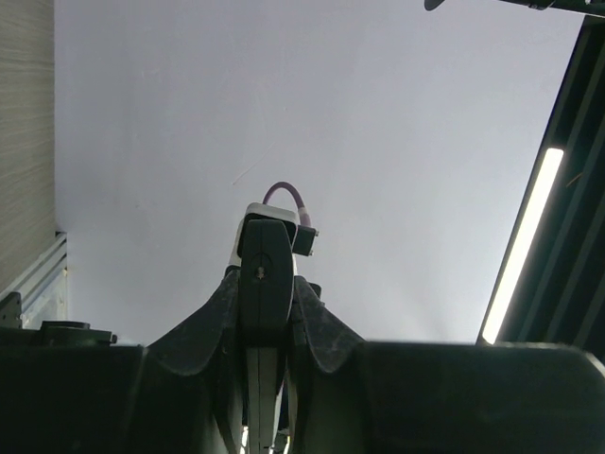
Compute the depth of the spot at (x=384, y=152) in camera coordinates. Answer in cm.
Approximately 80.9 cm.
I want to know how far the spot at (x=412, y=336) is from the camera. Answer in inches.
It's roughly 38.2 in from the lens.
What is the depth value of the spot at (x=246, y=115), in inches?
Approximately 28.7 in.
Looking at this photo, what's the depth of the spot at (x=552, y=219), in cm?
223.6 cm.
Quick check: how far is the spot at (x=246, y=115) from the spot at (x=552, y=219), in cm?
Around 207.0 cm, point to point.
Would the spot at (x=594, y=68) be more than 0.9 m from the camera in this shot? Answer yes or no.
Yes
